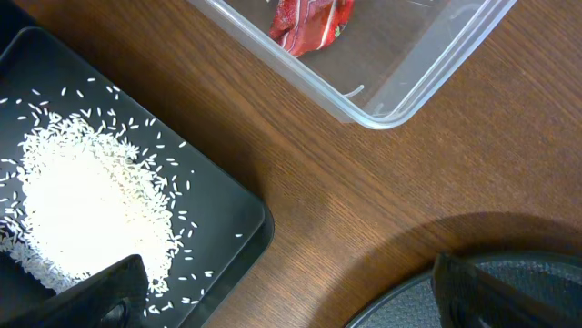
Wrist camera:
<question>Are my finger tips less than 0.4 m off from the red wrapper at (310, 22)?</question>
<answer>Yes</answer>
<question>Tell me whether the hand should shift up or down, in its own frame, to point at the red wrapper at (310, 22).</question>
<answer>It's up.</answer>
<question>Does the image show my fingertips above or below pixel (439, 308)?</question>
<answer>The fingertips appear above pixel (439, 308) in the image.</answer>
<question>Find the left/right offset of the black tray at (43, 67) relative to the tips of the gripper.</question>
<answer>That's 20 cm to the left.</answer>
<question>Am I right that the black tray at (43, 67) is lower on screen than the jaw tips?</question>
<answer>No.</answer>
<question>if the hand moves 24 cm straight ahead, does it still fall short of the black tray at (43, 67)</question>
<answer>No</answer>
